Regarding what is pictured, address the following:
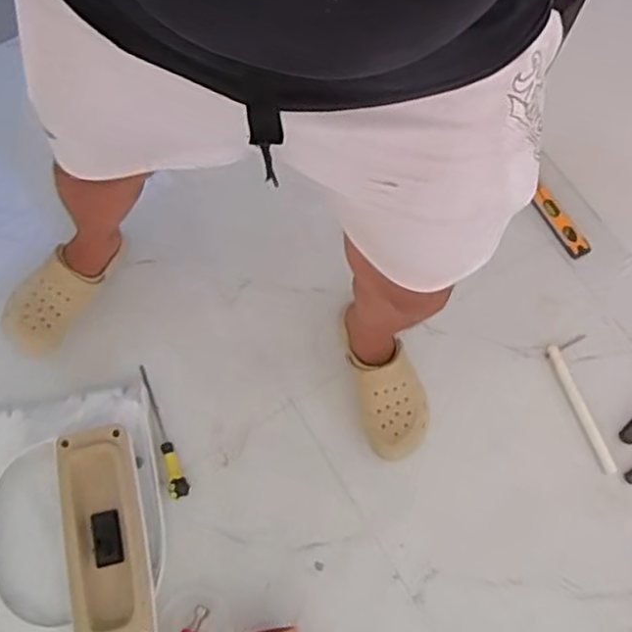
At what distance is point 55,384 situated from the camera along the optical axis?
115.0 cm

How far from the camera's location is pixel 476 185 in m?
0.594

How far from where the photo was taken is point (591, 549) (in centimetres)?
110.5

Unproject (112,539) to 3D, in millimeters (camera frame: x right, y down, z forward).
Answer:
(-304, 331, 1056)

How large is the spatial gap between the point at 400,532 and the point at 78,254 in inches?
26.71

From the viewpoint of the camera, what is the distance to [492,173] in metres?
0.585

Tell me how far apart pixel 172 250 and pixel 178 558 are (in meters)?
0.527

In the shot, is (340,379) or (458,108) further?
(340,379)

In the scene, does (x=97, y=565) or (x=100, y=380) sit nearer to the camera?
(x=97, y=565)

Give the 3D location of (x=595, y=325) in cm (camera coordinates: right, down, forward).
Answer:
(49.7, 1.5, 123.8)

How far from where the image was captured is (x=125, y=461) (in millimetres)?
1093

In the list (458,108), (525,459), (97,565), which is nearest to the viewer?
(458,108)

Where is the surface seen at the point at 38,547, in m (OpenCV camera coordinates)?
(-0.419, 0.347, 1.068)

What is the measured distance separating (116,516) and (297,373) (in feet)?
1.204

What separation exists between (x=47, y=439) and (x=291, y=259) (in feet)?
1.663

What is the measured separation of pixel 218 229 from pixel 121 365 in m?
0.305

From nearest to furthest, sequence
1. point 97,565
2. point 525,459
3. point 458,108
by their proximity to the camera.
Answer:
point 458,108 → point 97,565 → point 525,459

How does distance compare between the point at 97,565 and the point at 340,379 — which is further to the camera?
the point at 340,379

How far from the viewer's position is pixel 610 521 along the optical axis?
43.98 inches

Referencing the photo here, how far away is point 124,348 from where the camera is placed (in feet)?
3.933

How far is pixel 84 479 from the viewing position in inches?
42.45

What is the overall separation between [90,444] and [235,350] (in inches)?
11.09

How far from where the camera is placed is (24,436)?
43.83 inches
